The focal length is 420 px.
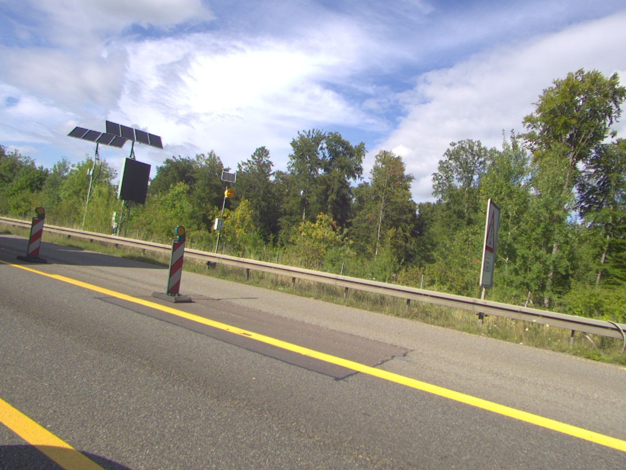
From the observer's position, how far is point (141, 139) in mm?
23334

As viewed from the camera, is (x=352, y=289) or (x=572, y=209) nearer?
(x=352, y=289)

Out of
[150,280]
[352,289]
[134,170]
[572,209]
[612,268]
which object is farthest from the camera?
[612,268]

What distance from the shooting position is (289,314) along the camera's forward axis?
29.1ft

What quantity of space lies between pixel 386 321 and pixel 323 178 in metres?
64.0

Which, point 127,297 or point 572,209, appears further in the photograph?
point 572,209

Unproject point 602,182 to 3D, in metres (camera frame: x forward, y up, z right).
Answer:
(53.79, 6.75, 38.61)

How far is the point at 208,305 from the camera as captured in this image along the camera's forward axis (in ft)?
29.1

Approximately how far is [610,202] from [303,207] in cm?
4845

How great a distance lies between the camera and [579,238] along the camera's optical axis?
20867mm

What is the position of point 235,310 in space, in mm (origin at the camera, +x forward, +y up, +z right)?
(8674, -1467, -1542)

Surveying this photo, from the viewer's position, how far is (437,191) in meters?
68.7

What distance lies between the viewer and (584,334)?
9227mm

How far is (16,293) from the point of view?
25.6 ft

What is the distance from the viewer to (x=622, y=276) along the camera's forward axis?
155 ft

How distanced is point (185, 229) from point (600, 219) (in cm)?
4986

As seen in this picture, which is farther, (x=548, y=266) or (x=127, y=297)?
(x=548, y=266)

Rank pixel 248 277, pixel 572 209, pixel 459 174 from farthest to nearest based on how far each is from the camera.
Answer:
pixel 459 174 > pixel 572 209 > pixel 248 277

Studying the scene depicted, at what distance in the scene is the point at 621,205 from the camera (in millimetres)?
52188

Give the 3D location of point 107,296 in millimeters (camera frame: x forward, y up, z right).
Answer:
(8612, -1155, -4000)

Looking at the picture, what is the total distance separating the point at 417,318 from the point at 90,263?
34.4 feet

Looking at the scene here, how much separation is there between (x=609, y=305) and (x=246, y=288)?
47.2 ft

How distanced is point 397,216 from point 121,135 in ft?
156
